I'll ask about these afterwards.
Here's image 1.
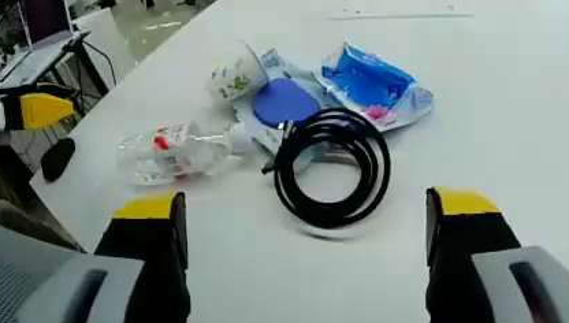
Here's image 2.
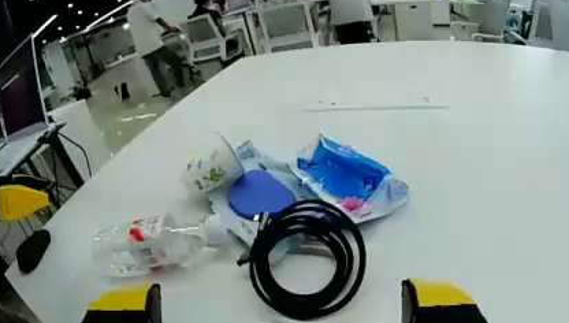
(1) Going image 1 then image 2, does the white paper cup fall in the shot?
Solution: yes
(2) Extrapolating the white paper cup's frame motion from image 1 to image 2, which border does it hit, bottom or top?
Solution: bottom
